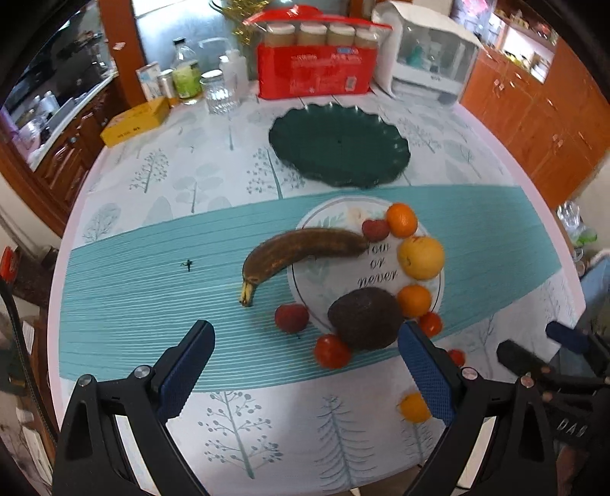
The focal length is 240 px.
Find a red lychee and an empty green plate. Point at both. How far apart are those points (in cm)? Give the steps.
Red lychee: pixel (374, 230), depth ≈ 26.6 cm
Empty green plate: pixel (339, 153), depth ≈ 35.7 cm
Difference in the image plane ≈ 14.2 cm
Depth difference = 35.7 − 26.6 = 9.1 cm
Straight-line distance = √(difference in the image plane² + depth difference²) = √(14.2² + 9.1²) = 16.9 cm
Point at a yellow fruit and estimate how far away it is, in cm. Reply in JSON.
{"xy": [420, 256], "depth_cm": 23.2}
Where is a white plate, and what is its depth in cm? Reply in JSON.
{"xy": [336, 282], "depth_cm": 26.3}
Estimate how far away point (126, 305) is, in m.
0.238
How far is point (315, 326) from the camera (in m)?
0.240
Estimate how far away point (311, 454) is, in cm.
17.7
